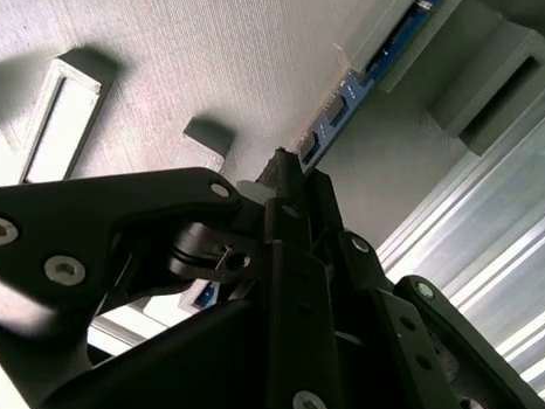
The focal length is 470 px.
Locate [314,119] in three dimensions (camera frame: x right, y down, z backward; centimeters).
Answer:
(1.4, -3.0, -16.4)

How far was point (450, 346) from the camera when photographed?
0.106 meters

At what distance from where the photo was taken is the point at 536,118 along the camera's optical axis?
0.167 meters

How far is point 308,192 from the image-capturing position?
0.145 meters

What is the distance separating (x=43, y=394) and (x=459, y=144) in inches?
6.01

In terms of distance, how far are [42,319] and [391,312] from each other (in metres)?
0.066

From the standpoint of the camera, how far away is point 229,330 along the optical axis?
0.269 feet

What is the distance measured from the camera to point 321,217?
0.132 metres

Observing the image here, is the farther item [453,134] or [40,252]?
[453,134]

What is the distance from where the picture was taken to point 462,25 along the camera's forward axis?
0.488 feet

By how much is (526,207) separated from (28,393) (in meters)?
0.183

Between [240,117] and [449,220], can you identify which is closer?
[240,117]

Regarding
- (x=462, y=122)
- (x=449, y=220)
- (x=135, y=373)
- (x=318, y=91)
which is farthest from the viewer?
(x=449, y=220)

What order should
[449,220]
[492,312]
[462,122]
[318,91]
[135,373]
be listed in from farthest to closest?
[492,312]
[449,220]
[318,91]
[462,122]
[135,373]

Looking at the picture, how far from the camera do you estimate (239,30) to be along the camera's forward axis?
15.3cm

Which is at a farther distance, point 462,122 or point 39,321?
point 462,122

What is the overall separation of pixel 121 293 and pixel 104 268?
2.6cm

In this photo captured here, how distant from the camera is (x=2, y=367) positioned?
0.064 m

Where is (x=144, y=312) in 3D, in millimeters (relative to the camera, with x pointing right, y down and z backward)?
(-63, 53, -224)

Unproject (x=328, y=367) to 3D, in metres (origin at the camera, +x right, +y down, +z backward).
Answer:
(0.009, 0.027, -0.075)

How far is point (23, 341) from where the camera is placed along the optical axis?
2.73 inches
